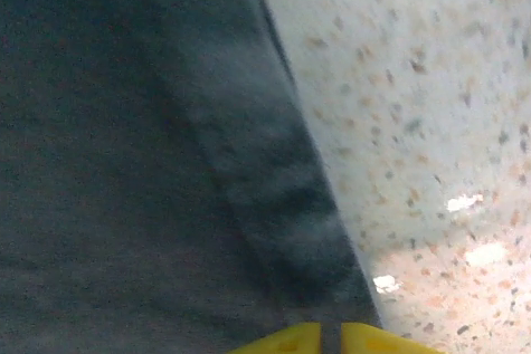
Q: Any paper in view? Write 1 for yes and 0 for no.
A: 0
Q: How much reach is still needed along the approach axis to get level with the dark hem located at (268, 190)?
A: 2.1 cm.
